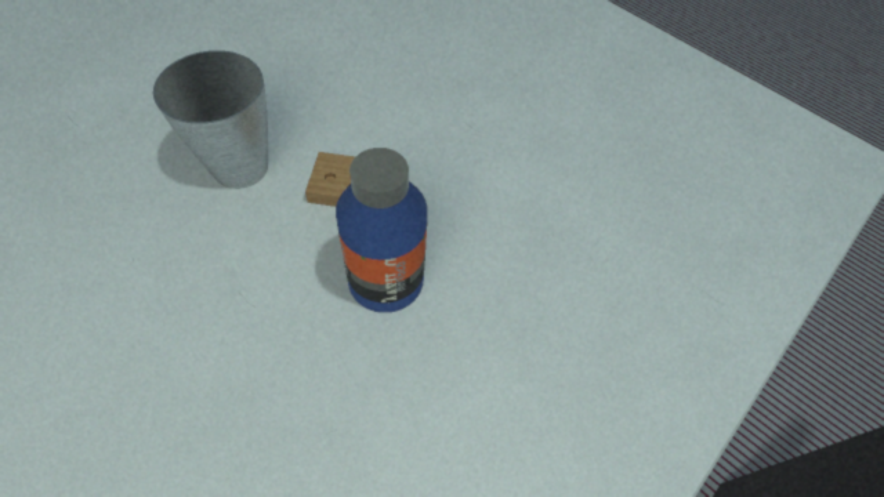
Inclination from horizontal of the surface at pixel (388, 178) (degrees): 0 degrees
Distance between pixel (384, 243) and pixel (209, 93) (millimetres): 197 millimeters
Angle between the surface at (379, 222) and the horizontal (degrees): 60 degrees
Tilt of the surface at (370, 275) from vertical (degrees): 0 degrees
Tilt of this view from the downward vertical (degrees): 32 degrees
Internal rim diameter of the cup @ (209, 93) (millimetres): 65 millimeters
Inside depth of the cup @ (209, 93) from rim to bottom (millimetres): 73 millimeters
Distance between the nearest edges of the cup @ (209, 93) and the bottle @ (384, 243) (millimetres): 89 millimeters
